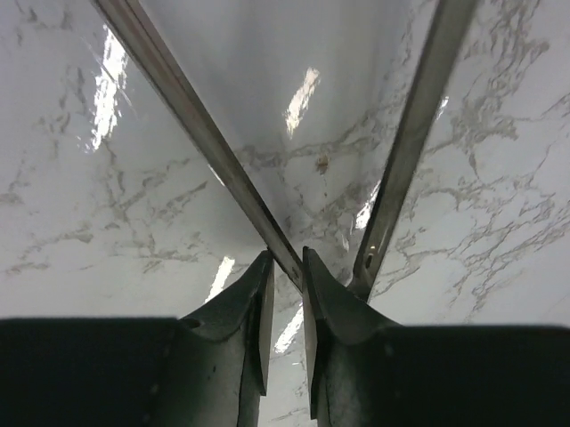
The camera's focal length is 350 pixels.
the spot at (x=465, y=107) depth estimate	13.3 centimeters
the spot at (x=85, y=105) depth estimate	11.0 centimeters
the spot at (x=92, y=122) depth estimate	11.3 centimeters
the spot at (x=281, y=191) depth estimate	14.2 centimeters
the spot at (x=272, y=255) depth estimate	14.8 centimeters
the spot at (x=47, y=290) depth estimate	15.1 centimeters
